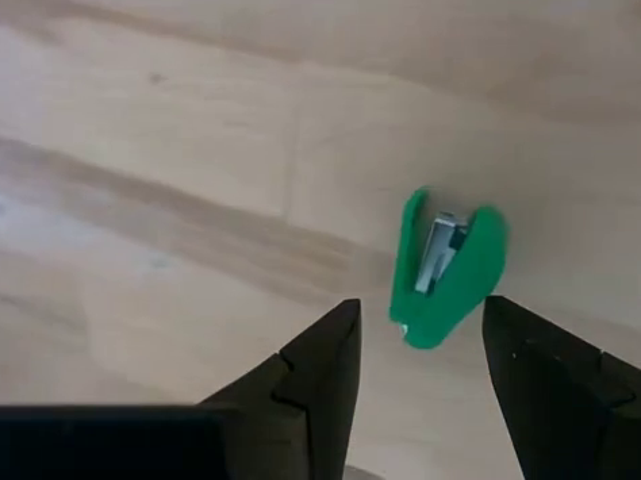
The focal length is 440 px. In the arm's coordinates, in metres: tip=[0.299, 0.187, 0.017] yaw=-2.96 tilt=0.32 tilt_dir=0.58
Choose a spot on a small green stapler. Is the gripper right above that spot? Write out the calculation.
Small green stapler: at (445, 269)
Where the gripper would land: (426, 298)
Gap right in the image ~ 0.005 m
Gap up in the image ~ 0.008 m
Image right, in the arm's axes = (cos(yaw), sin(yaw)) = (cos(-2.96), sin(-2.96)) = (-0.984, -0.181)
Image up, in the arm's axes = (-sin(yaw), cos(yaw)) = (0.181, -0.984)
Move = gap right * image right + gap up * image up = 0.005 * (-0.984, -0.181) + 0.008 * (0.181, -0.984) = (-0.003, -0.009) m
Target = tip + move = (0.299, 0.187) + (-0.003, -0.009) = (0.296, 0.178) m
Distance to move = sqrt((-0.003)**2 + (-0.009)**2) = 0.009 m
Lined up (within 0.02 m)? 0.009 < 0.02, so yes
